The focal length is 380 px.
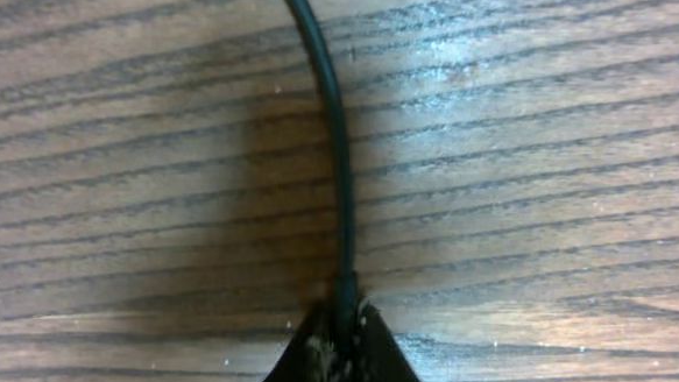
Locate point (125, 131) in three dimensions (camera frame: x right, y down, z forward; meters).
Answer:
(-0.049, -0.014, 0.088)

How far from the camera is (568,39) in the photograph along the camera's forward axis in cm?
8.5

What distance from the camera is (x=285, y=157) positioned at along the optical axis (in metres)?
0.09

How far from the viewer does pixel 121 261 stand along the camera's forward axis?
9.4cm

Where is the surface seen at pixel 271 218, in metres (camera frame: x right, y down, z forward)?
(-0.016, 0.007, 0.092)

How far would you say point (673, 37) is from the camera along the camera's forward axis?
0.280ft

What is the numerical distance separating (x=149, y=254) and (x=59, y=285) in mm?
24

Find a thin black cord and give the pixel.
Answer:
(340, 154)

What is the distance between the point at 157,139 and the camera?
0.291 ft

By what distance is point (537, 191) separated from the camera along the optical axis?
0.09m

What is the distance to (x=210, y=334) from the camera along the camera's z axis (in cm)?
9.8

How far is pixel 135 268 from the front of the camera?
9.4 centimetres

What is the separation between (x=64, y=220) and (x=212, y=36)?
0.06m

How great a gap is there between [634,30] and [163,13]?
107mm

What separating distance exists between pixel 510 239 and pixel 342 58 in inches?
2.37
